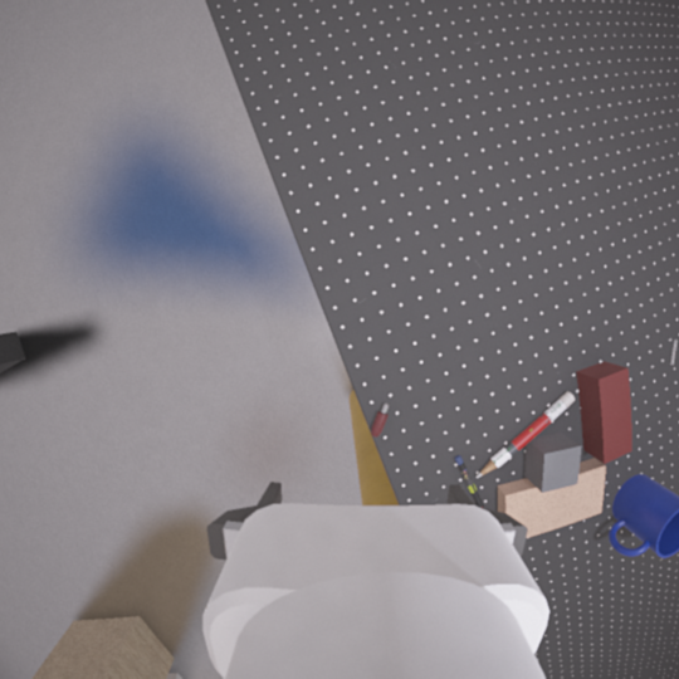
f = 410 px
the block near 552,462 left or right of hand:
Right.
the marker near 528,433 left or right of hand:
Right.
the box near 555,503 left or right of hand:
Right.
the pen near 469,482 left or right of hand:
Right.
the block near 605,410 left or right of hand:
Right.
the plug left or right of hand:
Right.
